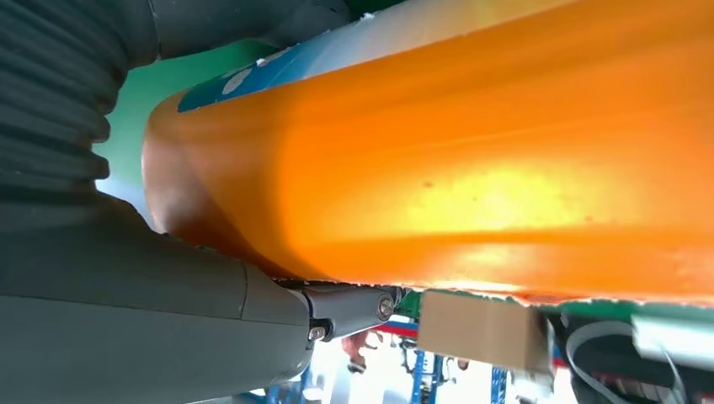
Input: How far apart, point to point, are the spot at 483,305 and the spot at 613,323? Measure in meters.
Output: Close to 0.202 m.
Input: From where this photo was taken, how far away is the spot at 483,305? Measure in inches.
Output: It's 26.7 in away.
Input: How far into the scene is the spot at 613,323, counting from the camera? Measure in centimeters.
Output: 54.9 cm, roughly.
